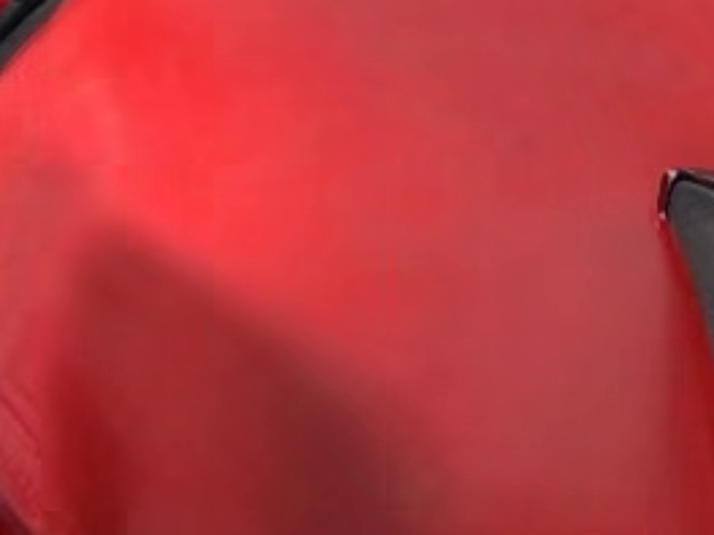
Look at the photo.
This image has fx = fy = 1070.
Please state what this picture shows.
The picture shows a blurry close view of a smooth red surface with a shadowy patch on it and dark objects at the edges.
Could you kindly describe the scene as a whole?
A red surface, brightest toward the upper left, fills nearly the entire view, and a soft dark shadow or reflection lies across its lower left portion. A dark grey, tapered object enters from the right edge, and a black piece is visible in the upper left corner. The image is too close and blurred to make clear what the red surface belongs to.
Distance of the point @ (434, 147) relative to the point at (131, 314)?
36 millimetres
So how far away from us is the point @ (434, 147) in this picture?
113 millimetres
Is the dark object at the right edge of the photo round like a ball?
No, the dark object at the right edge is tapered, narrowing to a blunt tip.
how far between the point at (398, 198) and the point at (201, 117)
24 millimetres
